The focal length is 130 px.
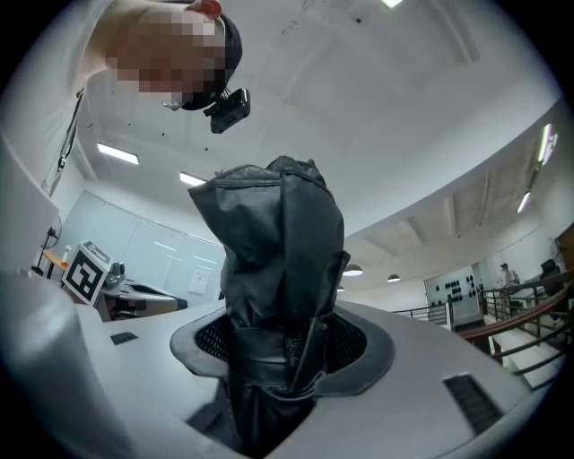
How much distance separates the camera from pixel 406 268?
199.77 inches

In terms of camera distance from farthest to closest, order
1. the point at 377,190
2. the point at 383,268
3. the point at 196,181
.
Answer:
the point at 383,268, the point at 196,181, the point at 377,190

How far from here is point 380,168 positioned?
146.8cm

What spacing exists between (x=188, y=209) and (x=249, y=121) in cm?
232.7

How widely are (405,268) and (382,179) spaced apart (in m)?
6.30

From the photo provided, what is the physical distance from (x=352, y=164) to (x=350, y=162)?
0.305ft

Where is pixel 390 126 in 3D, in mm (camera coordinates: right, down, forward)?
(1483, -1474, 1380)

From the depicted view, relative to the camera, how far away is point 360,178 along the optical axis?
173.5 centimetres

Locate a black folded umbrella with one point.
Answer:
[277, 260]

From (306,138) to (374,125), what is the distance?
3.644ft

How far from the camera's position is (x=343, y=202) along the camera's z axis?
1.92 m

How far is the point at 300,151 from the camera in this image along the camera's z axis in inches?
86.93

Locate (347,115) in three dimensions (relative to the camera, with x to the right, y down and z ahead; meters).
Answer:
(0.897, -1.698, 1.560)

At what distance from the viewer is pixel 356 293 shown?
687.9 cm

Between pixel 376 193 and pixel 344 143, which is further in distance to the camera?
pixel 344 143

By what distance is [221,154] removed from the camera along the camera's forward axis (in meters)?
2.34

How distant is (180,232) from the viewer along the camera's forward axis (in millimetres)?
2471

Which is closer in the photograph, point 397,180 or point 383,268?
point 397,180
